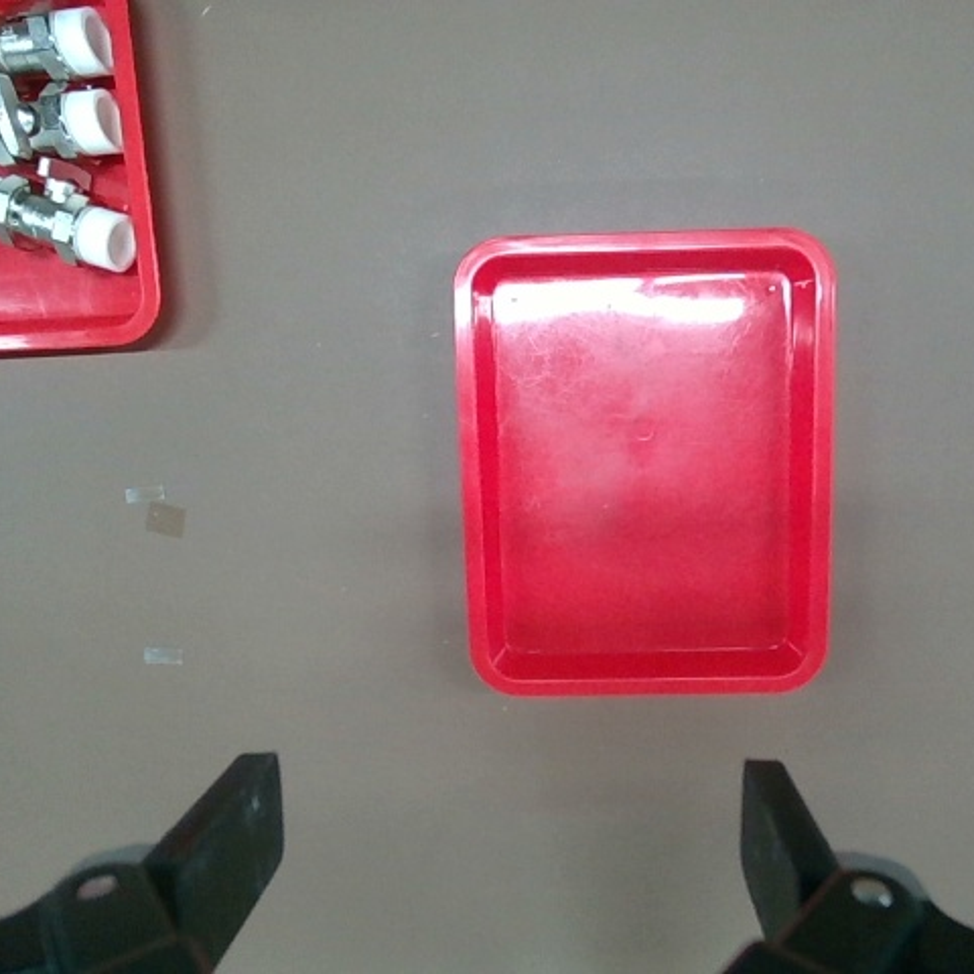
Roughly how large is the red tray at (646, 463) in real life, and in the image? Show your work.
Actual span ≈ 32.8 cm
Edges: (643, 233), (649, 692)
Apparent span = √((649 − 643)² + (692 − 233)²) = 459 px
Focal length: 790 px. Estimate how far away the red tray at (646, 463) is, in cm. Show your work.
Distance = focal length × actual span ÷ apparent span = 790 × 32.8 ÷ 459 = 56.5 cm
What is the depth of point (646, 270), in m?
0.561
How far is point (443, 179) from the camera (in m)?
0.564
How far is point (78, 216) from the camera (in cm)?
53.6
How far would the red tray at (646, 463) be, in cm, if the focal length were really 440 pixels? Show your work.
Distance = focal length × actual span ÷ apparent span = 440 × 32.8 ÷ 459 = 31.4 cm
